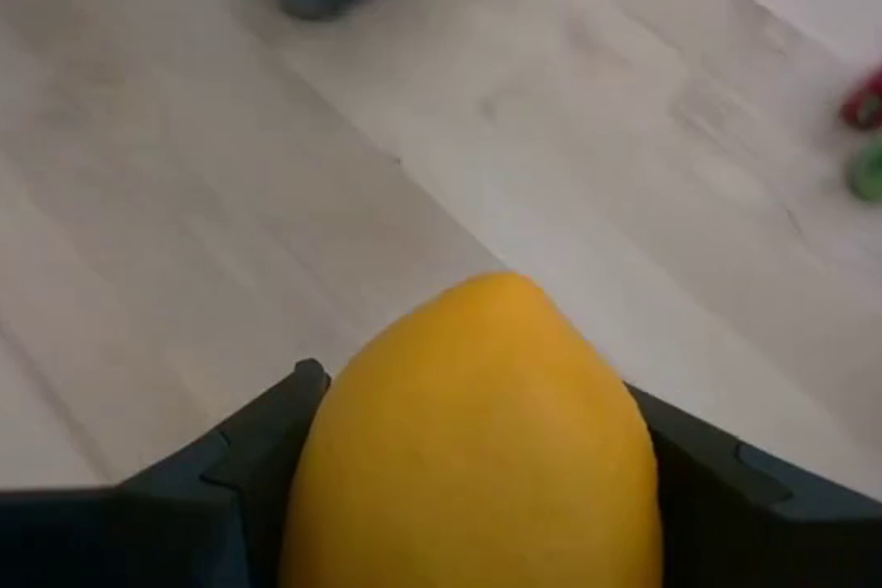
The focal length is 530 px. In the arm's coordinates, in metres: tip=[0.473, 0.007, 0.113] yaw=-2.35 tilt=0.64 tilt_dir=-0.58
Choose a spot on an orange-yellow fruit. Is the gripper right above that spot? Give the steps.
Orange-yellow fruit: pixel (479, 441)
Where the gripper would land: (468, 387)
Offset right in the picture ≈ 0.003 m
Offset up in the picture ≈ -0.011 m
Picture right, in the arm's axes = (cos(yaw), sin(yaw)) = (cos(-2.35), sin(-2.35)) = (-0.703, -0.711)
Picture up, in the arm's axes = (-sin(yaw), cos(yaw)) = (0.711, -0.703)
Move = offset right × picture right + offset up × picture up = 0.003 × (-0.703, -0.711) + (-0.011) × (0.711, -0.703) = (-0.010, 0.006) m
New position = tip + move = (0.473, 0.007) + (-0.010, 0.006) = (0.463, 0.013) m
Length of the move = √((-0.010)² + 0.006²) = 0.012 m
Lined up (within 0.02 m)? 0.012 < 0.02, so yes
